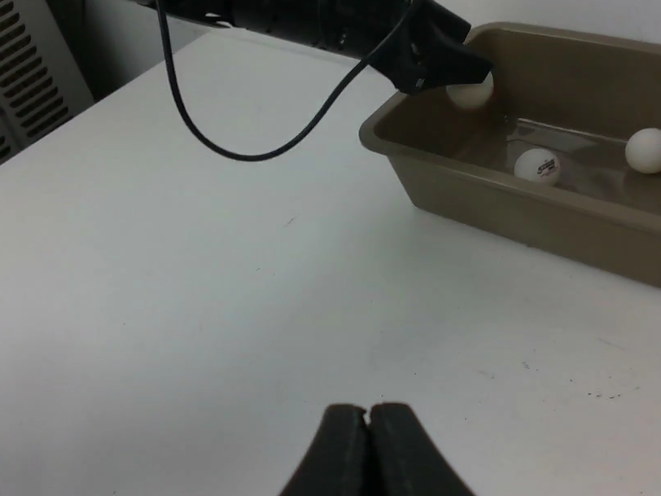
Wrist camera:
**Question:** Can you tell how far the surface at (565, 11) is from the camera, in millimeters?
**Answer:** 704 millimeters, roughly.

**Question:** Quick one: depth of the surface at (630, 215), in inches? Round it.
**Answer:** About 20 inches.

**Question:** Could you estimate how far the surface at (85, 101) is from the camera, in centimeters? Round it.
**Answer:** Looks like 122 centimeters.

